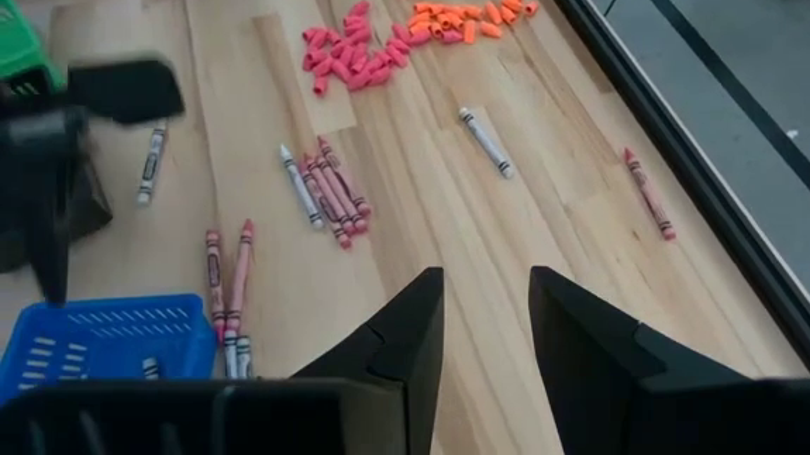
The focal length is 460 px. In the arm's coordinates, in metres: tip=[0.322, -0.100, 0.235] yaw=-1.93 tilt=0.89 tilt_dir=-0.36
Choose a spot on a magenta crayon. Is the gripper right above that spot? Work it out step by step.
Magenta crayon: at (358, 200)
Going straight down, the gripper lands at: (459, 406)
Offset right in the picture ≈ -0.085 m
Offset up in the picture ≈ 0.158 m
Picture right, in the arm's axes = (cos(yaw), sin(yaw)) = (cos(-1.93), sin(-1.93)) = (-0.352, -0.936)
Picture up, in the arm's axes = (-sin(yaw), cos(yaw)) = (0.936, -0.352)
Move = offset right × picture right + offset up × picture up = -0.085 × (-0.352, -0.936) + 0.158 × (0.936, -0.352) = (0.178, 0.024) m
Target = tip + move = (0.322, -0.100) + (0.178, 0.024) = (0.500, -0.076) m
Length of the move = √(0.178² + 0.024²) = 0.180 m
Lined up (within 0.02 m)? 0.180 ≥ 0.02, so no
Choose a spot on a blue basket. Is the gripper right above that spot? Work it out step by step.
Blue basket: at (82, 341)
Going straight down, the gripper lands at: (459, 406)
Offset right in the picture ≈ -0.266 m
Offset up in the picture ≈ 0.036 m
Picture right, in the arm's axes = (cos(yaw), sin(yaw)) = (cos(-1.93), sin(-1.93)) = (-0.352, -0.936)
Picture up, in the arm's axes = (-sin(yaw), cos(yaw)) = (0.936, -0.352)
Move = offset right × picture right + offset up × picture up = -0.266 × (-0.352, -0.936) + 0.036 × (0.936, -0.352) = (0.127, 0.236) m
Target = tip + move = (0.322, -0.100) + (0.127, 0.236) = (0.449, 0.136) m
Length of the move = √(0.127² + 0.236²) = 0.268 m
Lined up (within 0.02 m)? 0.268 ≥ 0.02, so no
